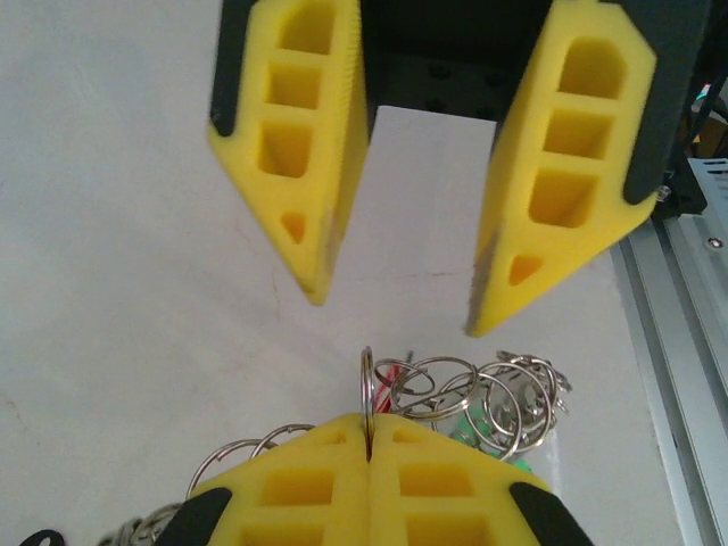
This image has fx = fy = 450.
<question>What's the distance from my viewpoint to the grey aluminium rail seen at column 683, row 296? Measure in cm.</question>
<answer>29.5 cm</answer>
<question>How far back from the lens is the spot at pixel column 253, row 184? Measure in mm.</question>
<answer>86 mm</answer>
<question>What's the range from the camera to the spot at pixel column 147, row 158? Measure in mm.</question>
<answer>360 mm</answer>
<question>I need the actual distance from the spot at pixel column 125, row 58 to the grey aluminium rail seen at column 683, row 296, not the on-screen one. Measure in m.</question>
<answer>0.534 m</answer>
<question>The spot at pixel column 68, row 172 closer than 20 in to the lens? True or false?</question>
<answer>True</answer>
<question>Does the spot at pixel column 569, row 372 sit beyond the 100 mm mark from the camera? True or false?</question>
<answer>True</answer>
